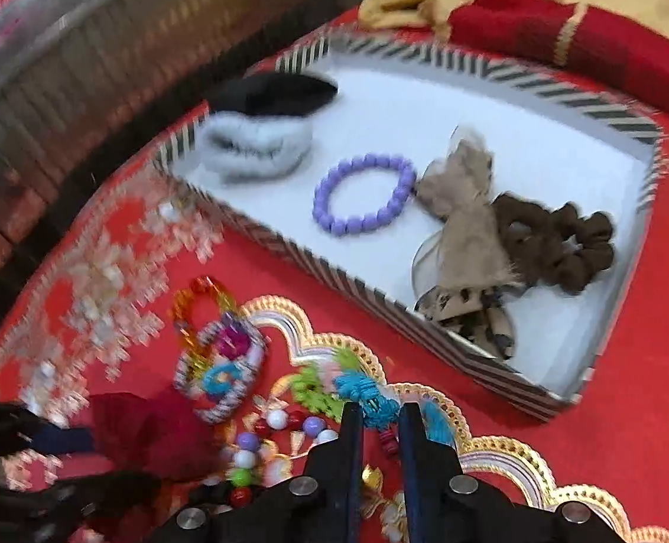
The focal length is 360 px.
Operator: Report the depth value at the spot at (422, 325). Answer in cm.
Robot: 13.7
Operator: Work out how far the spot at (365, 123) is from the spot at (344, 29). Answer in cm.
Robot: 30.5
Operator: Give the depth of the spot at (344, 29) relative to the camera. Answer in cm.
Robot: 46.0
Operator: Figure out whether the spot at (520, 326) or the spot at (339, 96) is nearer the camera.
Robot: spot at (520, 326)
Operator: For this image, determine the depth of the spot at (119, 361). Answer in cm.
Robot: 21.2
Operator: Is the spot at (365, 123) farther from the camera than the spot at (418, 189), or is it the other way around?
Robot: spot at (365, 123)
